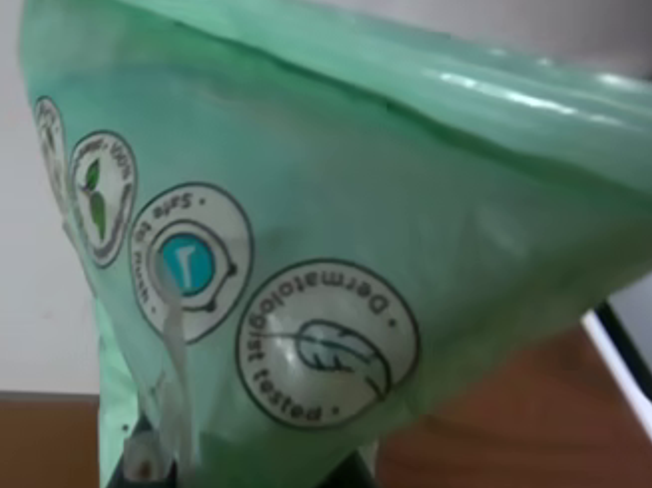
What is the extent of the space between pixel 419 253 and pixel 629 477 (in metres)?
0.27

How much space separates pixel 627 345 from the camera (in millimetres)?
219

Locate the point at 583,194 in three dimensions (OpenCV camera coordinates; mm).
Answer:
(27, -6, 75)

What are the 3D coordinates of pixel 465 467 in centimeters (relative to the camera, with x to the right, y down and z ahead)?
(7.1, 11.7, 36.4)

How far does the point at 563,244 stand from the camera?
0.246 ft

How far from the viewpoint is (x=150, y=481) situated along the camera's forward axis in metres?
0.07

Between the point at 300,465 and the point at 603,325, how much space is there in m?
0.18

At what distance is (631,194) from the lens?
0.248 ft

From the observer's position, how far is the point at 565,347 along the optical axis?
0.33 m

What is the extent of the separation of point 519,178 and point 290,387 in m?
0.03

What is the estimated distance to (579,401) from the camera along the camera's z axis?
31.8cm

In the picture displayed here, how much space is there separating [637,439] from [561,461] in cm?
3.8

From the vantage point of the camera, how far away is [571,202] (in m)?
0.07

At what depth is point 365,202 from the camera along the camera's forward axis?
2.84 inches

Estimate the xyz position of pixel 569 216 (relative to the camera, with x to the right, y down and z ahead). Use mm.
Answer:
(26, -3, 75)

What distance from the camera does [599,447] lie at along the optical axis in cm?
30.8
